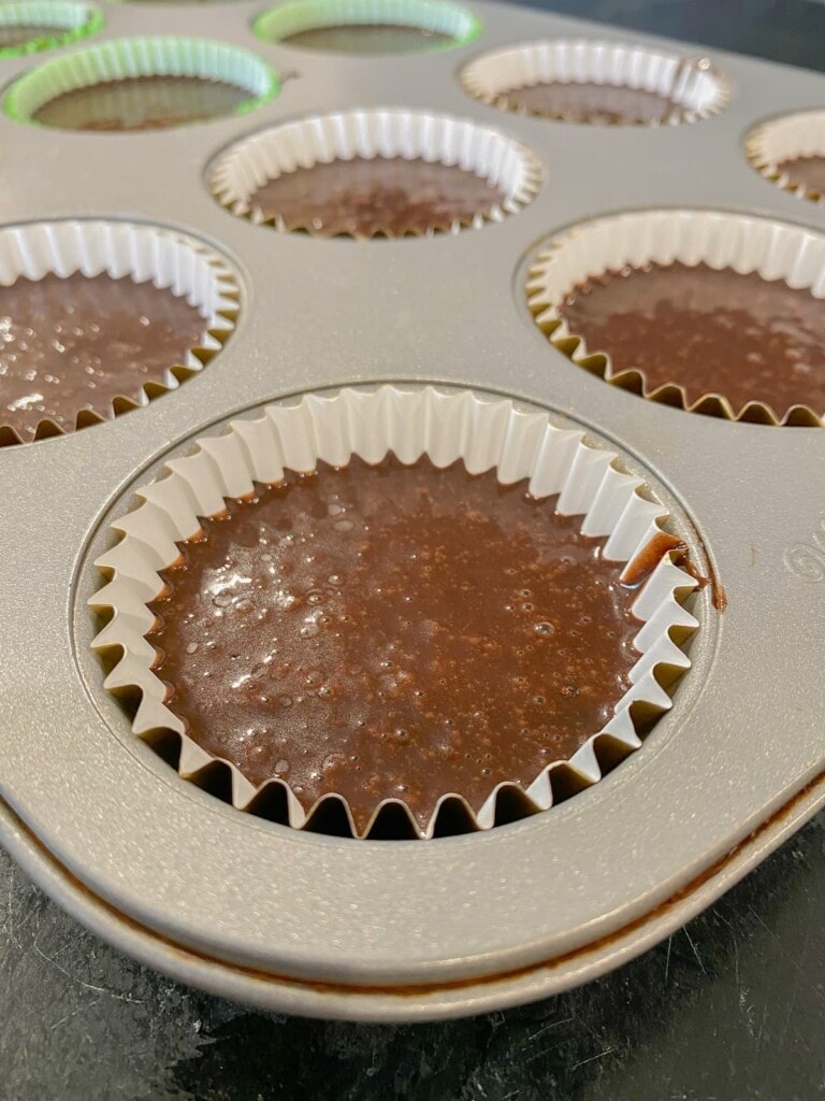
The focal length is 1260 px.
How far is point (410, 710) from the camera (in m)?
0.13
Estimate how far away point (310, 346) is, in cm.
16.4
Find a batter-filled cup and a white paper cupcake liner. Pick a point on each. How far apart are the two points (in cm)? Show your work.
Batter-filled cup: pixel (394, 610), depth ≈ 14.2 cm
White paper cupcake liner: pixel (371, 443), depth ≈ 15.8 cm
Difference across the image ≈ 2.0 cm
Depth difference = 15.8 − 14.2 = 1.6 cm
Straight-line distance = √(difference across the image² + depth difference²) = √(2.0² + 1.6²) = 2.6 cm
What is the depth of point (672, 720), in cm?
12.2
